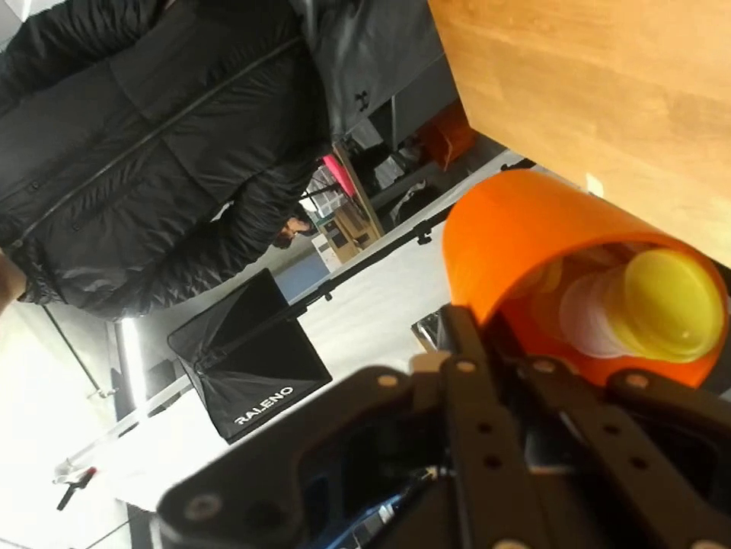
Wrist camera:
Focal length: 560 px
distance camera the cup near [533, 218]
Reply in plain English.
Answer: The camera is separated from the cup near [533, 218] by 17.1 centimeters.
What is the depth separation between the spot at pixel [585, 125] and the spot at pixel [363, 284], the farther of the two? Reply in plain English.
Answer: Relative to the camera, the spot at pixel [363, 284] is deeper than the spot at pixel [585, 125] by 108.8 centimeters.
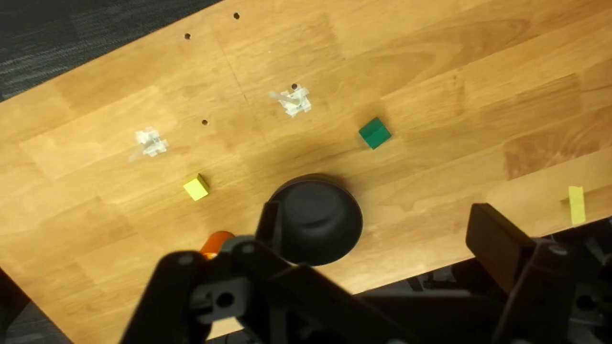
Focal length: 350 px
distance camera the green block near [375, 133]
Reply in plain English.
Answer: The camera is separated from the green block near [375, 133] by 55.3 centimeters.
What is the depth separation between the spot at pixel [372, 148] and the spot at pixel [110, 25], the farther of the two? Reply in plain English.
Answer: Relative to the camera, the spot at pixel [110, 25] is deeper than the spot at pixel [372, 148] by 70.1 centimeters.
